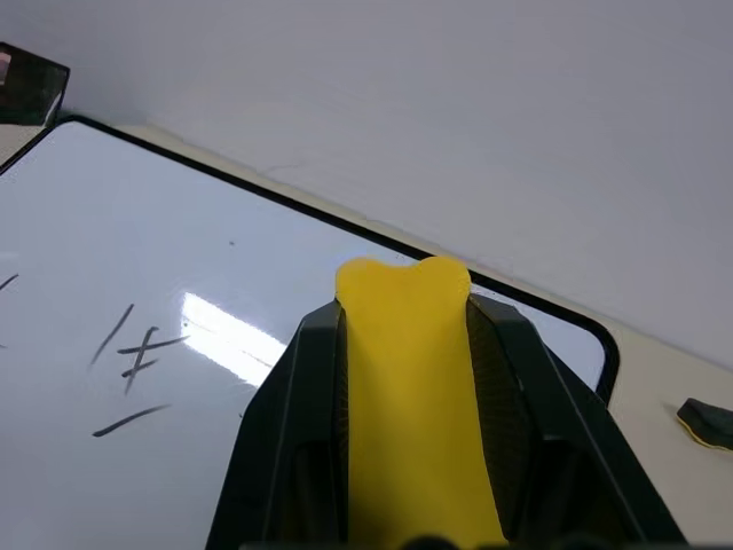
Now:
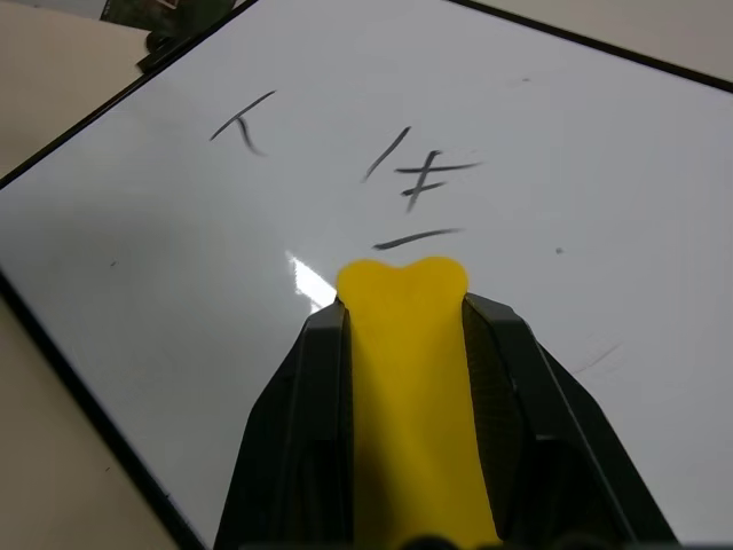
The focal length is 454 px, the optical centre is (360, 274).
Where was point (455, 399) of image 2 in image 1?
moved
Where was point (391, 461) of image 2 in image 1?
moved
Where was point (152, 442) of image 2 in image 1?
out of view
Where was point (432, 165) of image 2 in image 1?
[149, 342]
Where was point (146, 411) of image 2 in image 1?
out of view
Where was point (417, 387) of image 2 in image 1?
moved
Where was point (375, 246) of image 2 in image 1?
[93, 435]
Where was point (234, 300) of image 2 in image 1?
out of view
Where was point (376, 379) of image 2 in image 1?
moved
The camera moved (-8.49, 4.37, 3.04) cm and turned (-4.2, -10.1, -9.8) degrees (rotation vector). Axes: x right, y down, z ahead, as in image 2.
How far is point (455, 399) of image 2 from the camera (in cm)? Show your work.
In image 1: it moved, so can't triangulate
Depth ≈ 9.0 cm
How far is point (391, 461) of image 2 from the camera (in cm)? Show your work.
In image 1: it moved, so can't triangulate
Depth ≈ 8.5 cm
